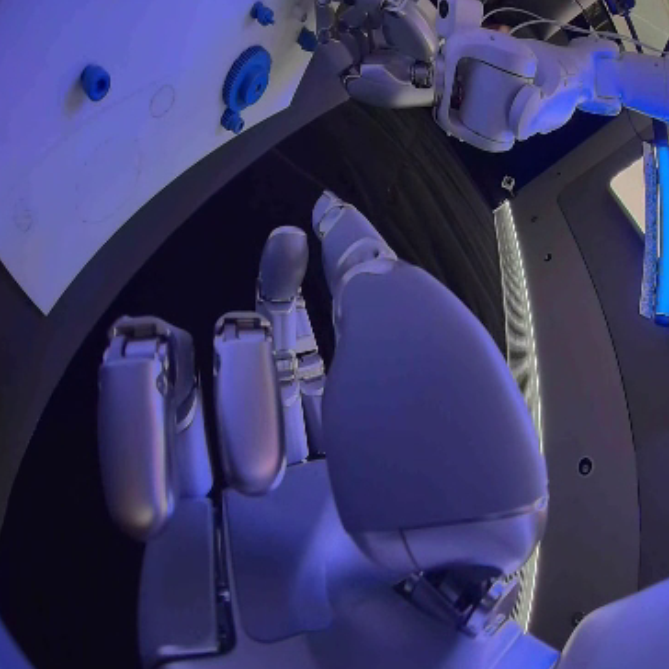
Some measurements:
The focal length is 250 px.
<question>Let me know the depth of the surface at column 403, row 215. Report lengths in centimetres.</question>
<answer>I'd estimate 112.6 centimetres.</answer>
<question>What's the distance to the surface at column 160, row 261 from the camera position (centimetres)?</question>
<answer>Roughly 29.0 centimetres.</answer>
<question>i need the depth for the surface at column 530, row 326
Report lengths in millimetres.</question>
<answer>It's 1459 millimetres away.</answer>
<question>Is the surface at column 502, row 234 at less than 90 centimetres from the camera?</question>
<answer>Nope.</answer>
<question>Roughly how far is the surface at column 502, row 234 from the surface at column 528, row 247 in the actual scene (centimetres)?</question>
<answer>Best guess: 38.4 centimetres.</answer>
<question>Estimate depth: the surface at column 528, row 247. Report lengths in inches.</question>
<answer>The depth is 68.9 inches.</answer>
